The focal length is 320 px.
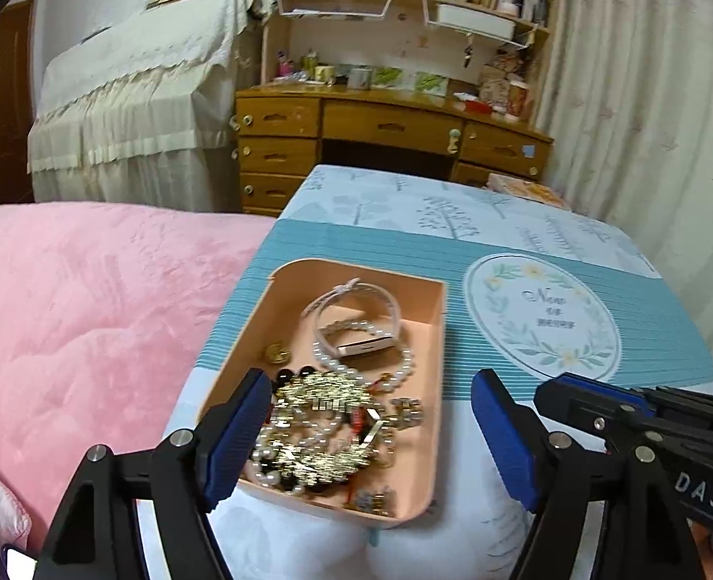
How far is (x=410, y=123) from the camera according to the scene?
0.993 meters

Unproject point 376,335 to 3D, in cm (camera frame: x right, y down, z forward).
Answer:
(1.6, 3.7, 25.9)

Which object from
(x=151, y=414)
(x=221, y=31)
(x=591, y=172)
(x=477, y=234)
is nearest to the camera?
(x=151, y=414)

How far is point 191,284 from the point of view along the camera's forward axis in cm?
47.4

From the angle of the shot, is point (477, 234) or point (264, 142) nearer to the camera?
point (477, 234)

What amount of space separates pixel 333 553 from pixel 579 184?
1149 mm

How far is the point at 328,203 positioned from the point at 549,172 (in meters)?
1.006

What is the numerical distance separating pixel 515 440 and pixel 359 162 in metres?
1.184

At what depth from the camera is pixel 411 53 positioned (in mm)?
1227

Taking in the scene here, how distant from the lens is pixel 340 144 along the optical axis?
1.089 m

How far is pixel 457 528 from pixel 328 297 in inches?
7.24

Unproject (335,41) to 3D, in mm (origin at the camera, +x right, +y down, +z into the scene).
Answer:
(-114, -1205, 1217)

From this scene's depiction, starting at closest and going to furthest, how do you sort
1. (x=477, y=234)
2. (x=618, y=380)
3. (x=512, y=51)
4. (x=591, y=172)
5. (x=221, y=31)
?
(x=618, y=380) → (x=477, y=234) → (x=591, y=172) → (x=221, y=31) → (x=512, y=51)

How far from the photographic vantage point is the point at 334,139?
1.063 metres

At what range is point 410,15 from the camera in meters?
1.093

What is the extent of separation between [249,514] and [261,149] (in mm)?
1212

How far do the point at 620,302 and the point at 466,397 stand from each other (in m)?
0.300

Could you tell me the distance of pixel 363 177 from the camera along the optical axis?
1.717 feet

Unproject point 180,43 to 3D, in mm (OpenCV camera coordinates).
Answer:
(-726, -1000, 871)

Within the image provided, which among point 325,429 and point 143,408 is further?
point 143,408

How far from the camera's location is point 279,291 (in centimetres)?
24.5

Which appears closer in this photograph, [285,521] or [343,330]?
[285,521]

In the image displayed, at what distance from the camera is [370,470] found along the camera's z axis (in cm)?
17.7
